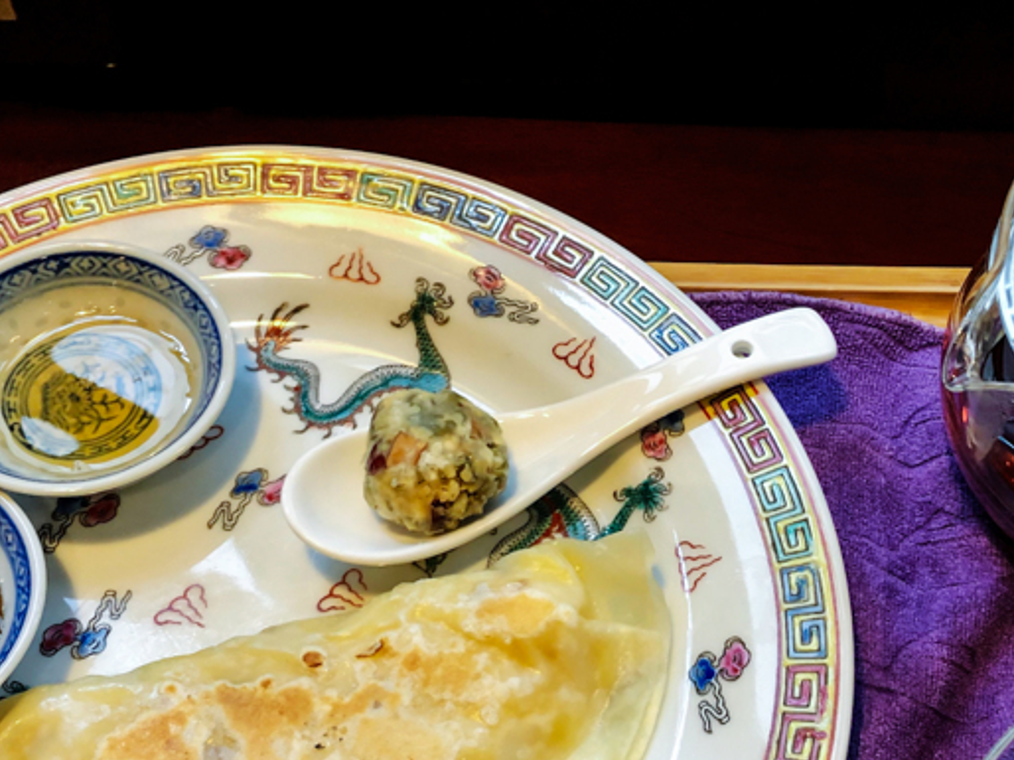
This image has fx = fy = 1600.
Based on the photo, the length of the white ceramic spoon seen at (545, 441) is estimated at 126 millimetres.
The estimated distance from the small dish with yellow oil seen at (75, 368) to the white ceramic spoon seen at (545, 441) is 109 millimetres.
